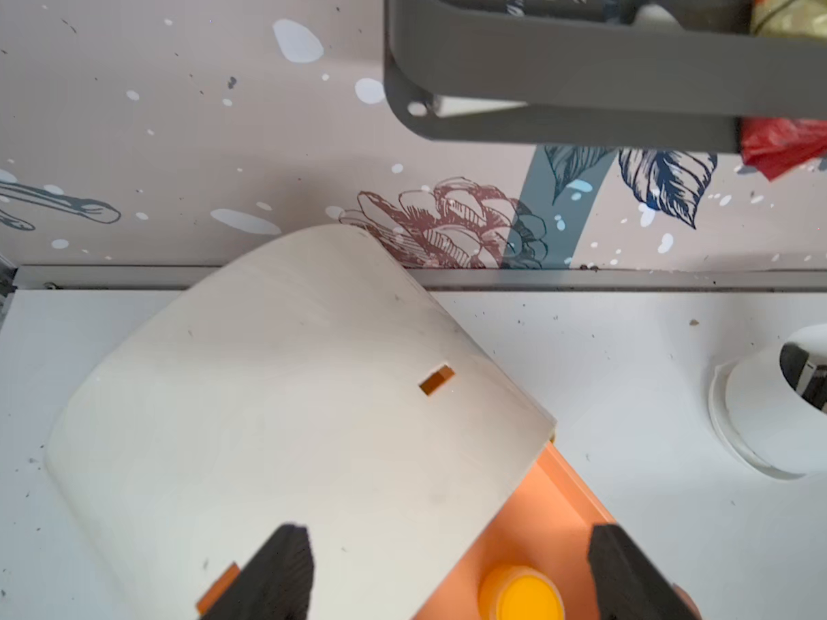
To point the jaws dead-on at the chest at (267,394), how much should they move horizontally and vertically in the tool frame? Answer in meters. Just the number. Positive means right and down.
(-0.079, 0.041)
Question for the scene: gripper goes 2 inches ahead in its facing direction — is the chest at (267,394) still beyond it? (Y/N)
Y
